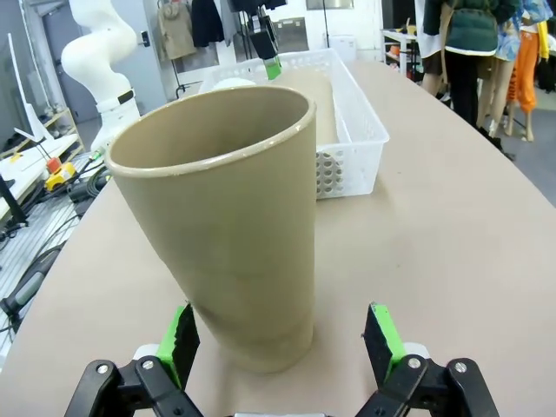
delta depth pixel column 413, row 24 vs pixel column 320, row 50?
209.8 centimetres
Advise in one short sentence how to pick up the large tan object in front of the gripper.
Grip it gently around its narrower lower part and keep it level while lifting.
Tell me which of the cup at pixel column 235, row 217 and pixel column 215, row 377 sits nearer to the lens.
the cup at pixel column 235, row 217
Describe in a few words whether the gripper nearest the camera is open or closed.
Open, fingers apart
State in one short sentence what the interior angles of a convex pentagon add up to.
The interior angles of a convex pentagon add up to 540 degrees.
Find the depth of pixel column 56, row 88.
356.4 centimetres
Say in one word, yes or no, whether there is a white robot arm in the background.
Yes
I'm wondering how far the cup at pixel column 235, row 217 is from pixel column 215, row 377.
14.8 centimetres
